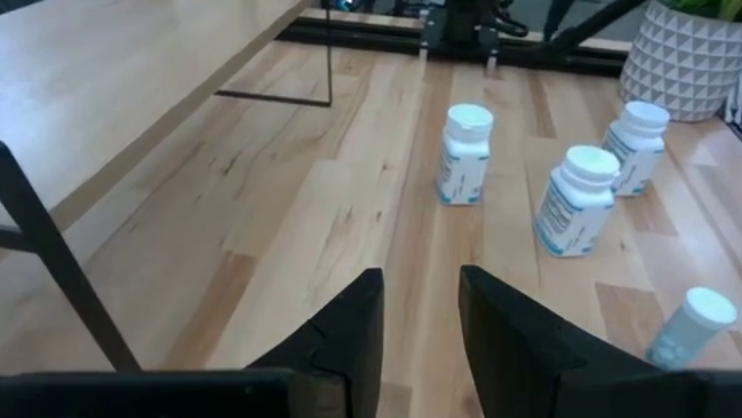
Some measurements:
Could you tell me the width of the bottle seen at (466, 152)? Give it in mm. Around 42 mm, I'd say.
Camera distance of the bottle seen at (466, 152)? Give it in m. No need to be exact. That's 0.37 m.
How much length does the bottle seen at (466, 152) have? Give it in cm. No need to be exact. Roughly 9 cm at its longest.
